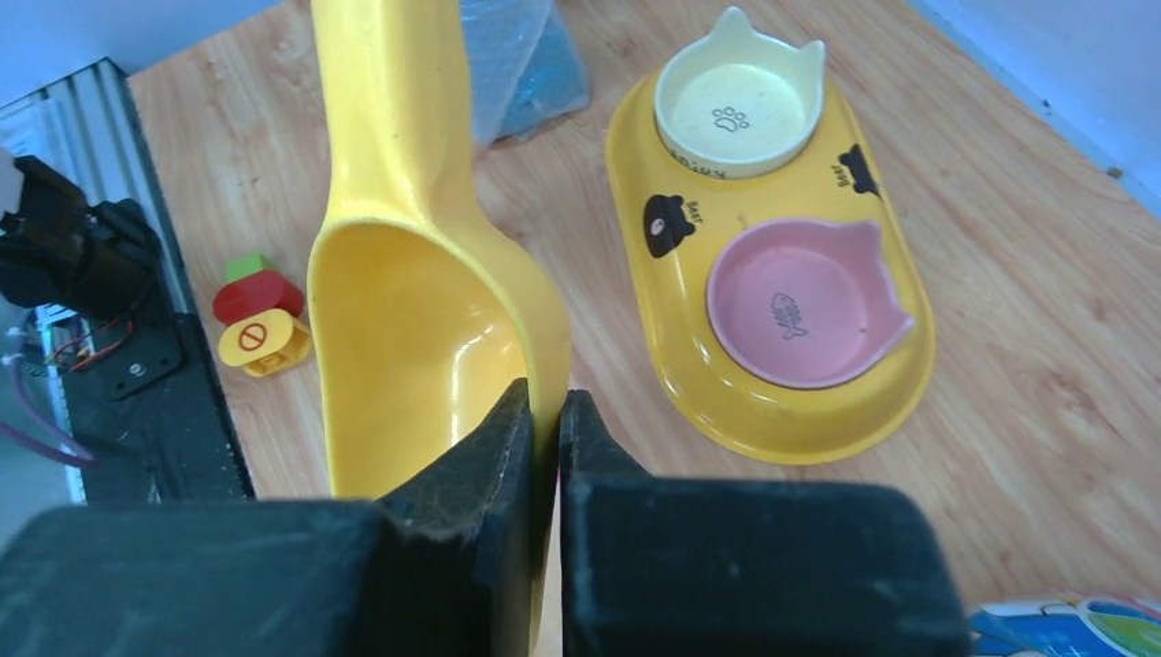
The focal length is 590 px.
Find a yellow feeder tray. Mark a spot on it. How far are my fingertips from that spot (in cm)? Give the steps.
Where the fingertips would meet: pixel (551, 396), depth ~ 14.9 cm
Yellow feeder tray: pixel (767, 411), depth ~ 39.4 cm
Ahead = object depth - fingertip depth = 39.4 - 14.9 = 24.5 cm
Right of the fingertips ~ 13.5 cm
Down from the fingertips ~ 4.0 cm
Distance = sqrt(ahead**2 + right**2 + down**2) = sqrt(24.5**2 + 13.5**2 + 4.0**2) = 28.3 cm
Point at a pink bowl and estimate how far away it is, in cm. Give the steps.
Position in the image: (802, 301)
Edge pixels: (716, 334), (887, 271)
Span in pixels = sqrt((887 - 716)**2 + (334 - 271)**2) = 182 px
True span ~ 12.8 cm
Depth = focal length * true span / span in pixels = 590 * 12.8 / 182 = 41.5 cm
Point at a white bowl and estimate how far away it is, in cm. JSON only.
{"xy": [740, 103], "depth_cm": 48.6}
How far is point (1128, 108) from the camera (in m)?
0.453
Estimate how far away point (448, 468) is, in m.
0.091
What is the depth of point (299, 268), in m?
0.521
